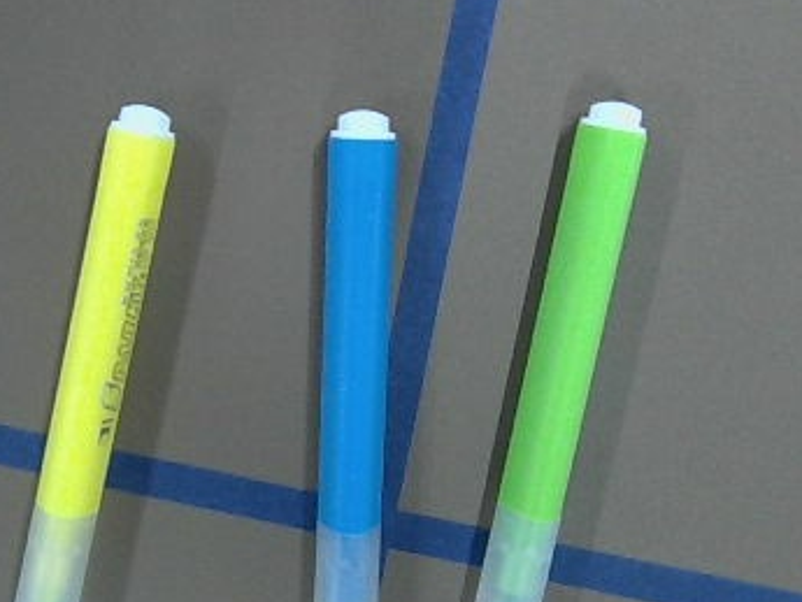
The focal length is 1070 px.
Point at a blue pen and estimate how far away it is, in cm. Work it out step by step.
Position in the image: (361, 147)
Opposite edges: (320, 393), (383, 395)
Span in pixels = √((383 - 320)² + (395 - 393)²) = 63 px
Real span ≈ 1.5 cm
Depth = focal length · real span / span in pixels = 1070 · 1.5 / 63 = 25.5 cm
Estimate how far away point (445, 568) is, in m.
0.266
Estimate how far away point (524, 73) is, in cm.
25.4
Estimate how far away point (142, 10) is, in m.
0.256
